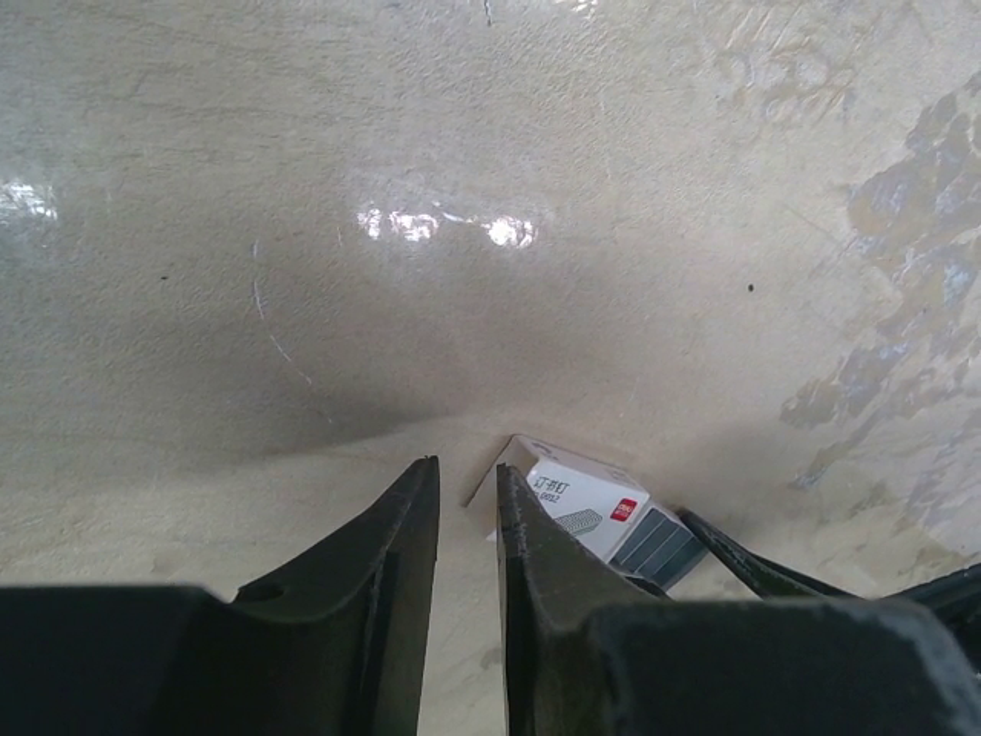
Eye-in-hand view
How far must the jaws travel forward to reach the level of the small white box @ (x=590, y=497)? 1.5 centimetres.
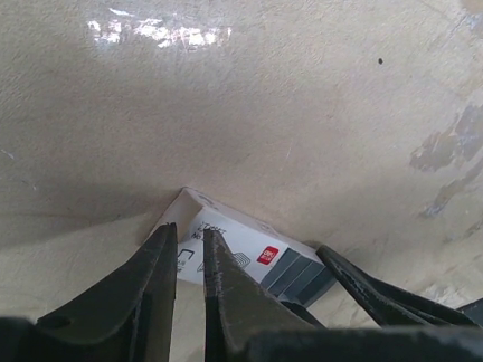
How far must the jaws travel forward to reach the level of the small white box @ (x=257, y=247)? 0.9 centimetres.
